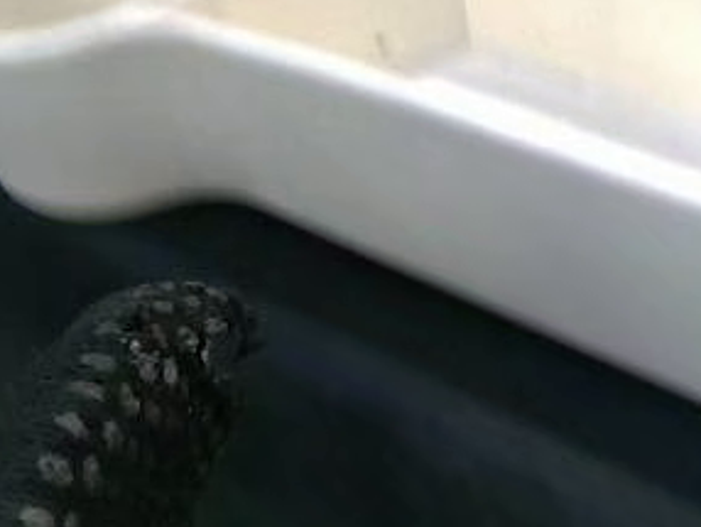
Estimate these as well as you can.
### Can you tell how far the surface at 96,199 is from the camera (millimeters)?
170 millimeters.

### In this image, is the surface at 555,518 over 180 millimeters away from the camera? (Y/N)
N.

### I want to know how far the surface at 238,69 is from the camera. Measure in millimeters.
131 millimeters.

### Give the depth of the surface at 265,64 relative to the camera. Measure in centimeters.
12.6 centimeters.

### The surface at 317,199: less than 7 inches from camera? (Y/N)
Y.

